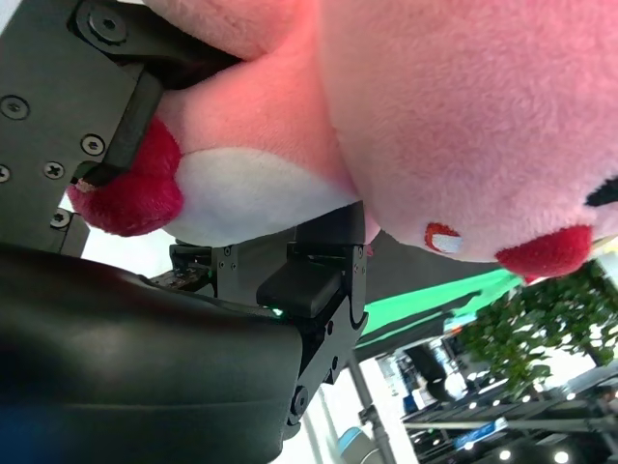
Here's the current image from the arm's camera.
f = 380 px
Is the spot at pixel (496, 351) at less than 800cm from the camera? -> Yes.
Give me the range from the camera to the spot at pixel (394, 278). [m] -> About 0.741m.
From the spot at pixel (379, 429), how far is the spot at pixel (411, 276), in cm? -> About 28.4cm.
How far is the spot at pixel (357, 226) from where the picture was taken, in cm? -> About 12.6cm.
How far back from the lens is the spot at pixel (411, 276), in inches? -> About 29.7in.
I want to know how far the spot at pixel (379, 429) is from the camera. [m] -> About 0.635m.
